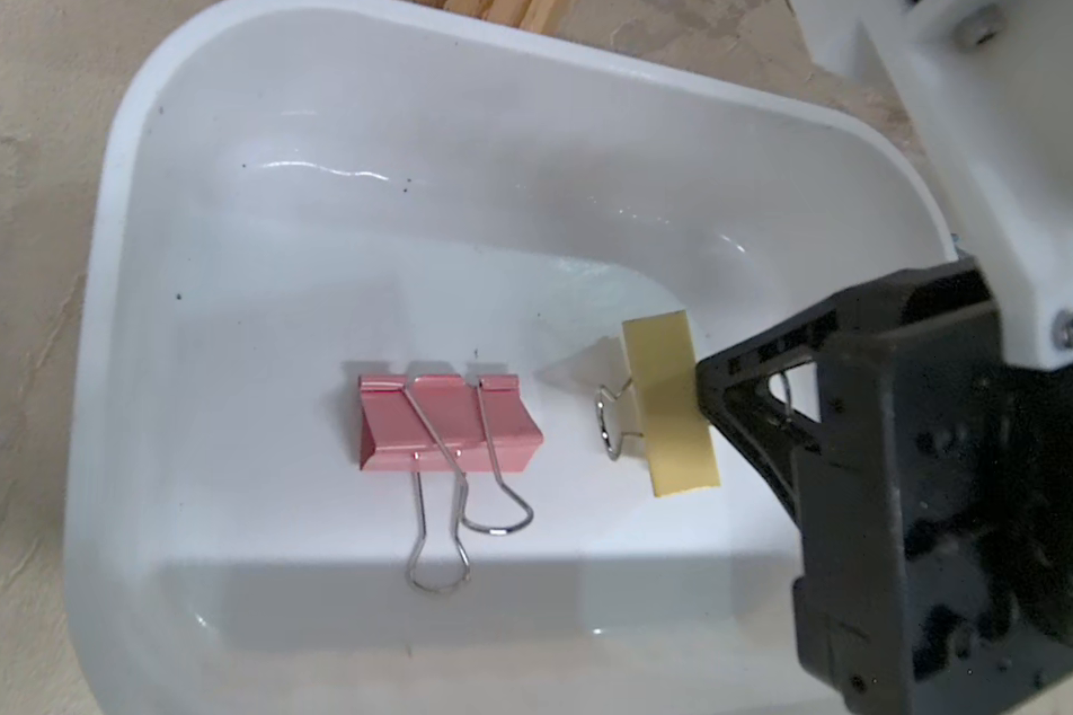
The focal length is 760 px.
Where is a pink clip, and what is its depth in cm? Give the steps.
Pixel: (392, 438)
Endpoints: (363, 423), (533, 423)
Apparent span = 533 - 363 = 170 px
Physical span ≈ 5.0 cm
Depth = focal length * physical span / apparent span = 760 * 5.0 / 170 = 22.4 cm
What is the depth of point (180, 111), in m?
0.17
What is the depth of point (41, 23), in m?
0.21
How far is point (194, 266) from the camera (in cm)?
20.9
